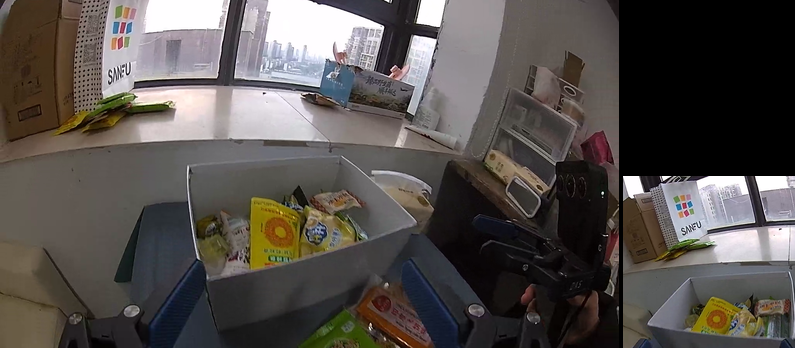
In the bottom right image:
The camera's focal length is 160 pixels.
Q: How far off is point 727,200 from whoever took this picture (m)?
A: 0.967 m.
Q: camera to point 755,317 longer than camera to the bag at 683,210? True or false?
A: False.
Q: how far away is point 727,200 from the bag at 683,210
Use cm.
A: I get 29.6 cm.
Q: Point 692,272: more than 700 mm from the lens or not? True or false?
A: False.
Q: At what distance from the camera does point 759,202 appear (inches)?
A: Close to 33.5 in.
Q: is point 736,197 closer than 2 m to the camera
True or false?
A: True.
